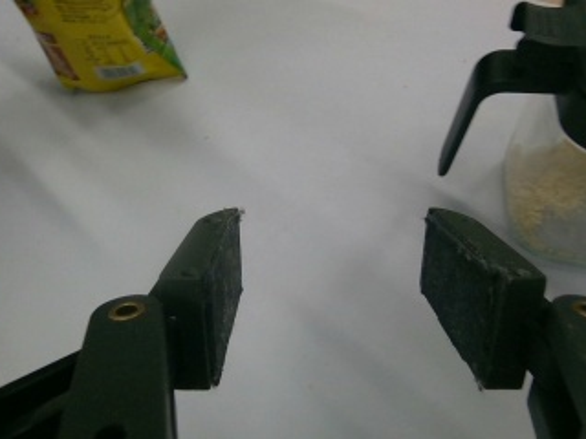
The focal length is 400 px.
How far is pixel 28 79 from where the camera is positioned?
331mm

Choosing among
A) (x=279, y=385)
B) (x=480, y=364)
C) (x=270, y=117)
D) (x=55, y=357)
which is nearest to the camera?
(x=480, y=364)

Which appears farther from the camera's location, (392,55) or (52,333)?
(392,55)

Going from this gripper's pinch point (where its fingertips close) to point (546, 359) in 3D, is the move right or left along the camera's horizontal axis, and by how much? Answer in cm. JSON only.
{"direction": "right", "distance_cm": 3.3}

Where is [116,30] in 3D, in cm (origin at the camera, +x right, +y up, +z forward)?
(-11.1, 12.0, 25.1)

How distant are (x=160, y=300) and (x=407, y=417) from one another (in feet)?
0.354

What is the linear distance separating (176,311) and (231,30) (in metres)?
0.302

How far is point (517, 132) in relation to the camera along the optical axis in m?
0.202

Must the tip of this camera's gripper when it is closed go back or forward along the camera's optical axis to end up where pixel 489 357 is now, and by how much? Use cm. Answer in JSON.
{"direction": "back", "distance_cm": 3.7}

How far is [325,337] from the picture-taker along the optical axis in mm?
160

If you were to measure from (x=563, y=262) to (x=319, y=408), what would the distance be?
0.373 feet

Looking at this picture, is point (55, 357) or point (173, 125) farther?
point (173, 125)

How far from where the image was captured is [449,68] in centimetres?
24.2

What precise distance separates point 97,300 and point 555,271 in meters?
0.203

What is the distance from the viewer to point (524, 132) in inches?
7.93

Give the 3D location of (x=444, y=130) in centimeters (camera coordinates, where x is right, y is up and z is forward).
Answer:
(8.2, 4.8, 21.3)

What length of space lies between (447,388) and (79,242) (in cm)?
19.3

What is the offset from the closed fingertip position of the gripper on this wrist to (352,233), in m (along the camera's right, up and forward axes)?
(0.017, 0.002, 0.074)

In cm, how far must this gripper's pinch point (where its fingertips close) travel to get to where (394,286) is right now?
6.6

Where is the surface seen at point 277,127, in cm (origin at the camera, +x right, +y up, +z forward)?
(-0.9, 5.6, 23.9)

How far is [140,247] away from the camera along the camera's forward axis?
20.6cm

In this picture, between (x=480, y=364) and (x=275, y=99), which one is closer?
(x=480, y=364)

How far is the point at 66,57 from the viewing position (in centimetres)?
26.9

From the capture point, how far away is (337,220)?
192mm

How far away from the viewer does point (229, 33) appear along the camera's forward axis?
0.316m

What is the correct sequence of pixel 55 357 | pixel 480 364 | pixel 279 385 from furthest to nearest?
pixel 55 357 → pixel 279 385 → pixel 480 364

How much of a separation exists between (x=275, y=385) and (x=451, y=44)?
0.232 meters
